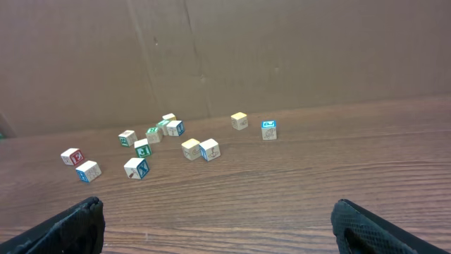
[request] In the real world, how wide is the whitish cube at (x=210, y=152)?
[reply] 3.6 cm.
